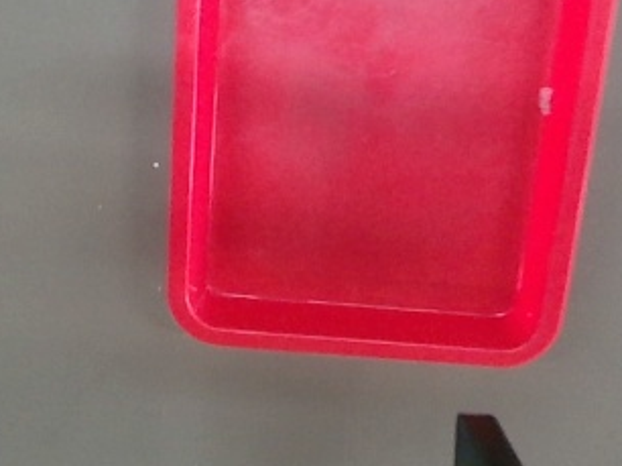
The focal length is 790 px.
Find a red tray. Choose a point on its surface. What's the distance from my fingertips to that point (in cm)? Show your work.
Where the fingertips would meet: at (231, 430), depth ≈ 16.4 cm
Red tray: at (397, 3), depth ≈ 50.6 cm
Ahead = object depth - fingertip depth = 50.6 - 16.4 = 34.2 cm
Right of the fingertips ≈ 8.4 cm
Down from the fingertips ≈ -15.0 cm
Total distance = √(ahead² + right² + down²) = √(34.2² + 8.4² + (-15.0)²) = 38.3 cm
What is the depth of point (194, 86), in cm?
49.7
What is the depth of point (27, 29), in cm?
51.9
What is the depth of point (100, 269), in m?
0.558
